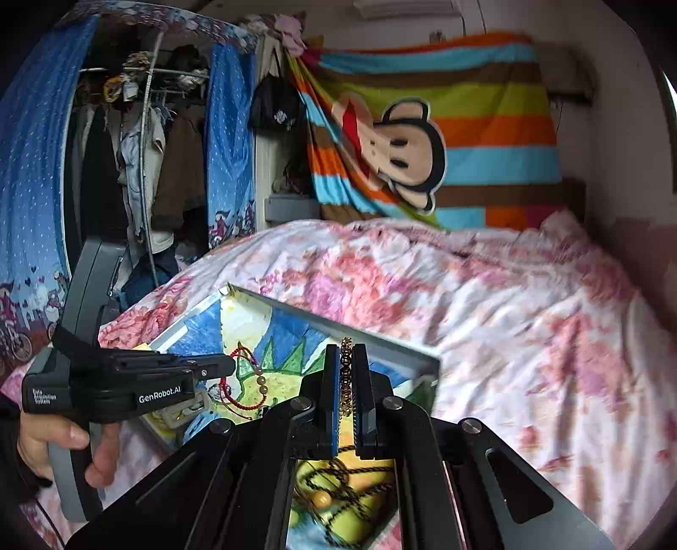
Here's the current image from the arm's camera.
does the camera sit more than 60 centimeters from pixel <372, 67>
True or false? True.
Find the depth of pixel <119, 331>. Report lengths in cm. About 34.8 centimeters.
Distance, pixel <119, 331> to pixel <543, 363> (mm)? Estimated: 766 millimeters.
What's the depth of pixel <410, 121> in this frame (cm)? I'd estimate 120.0 centimeters.
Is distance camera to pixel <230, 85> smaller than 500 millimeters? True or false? False.
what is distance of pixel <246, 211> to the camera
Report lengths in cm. I'd say 126.1 centimeters.
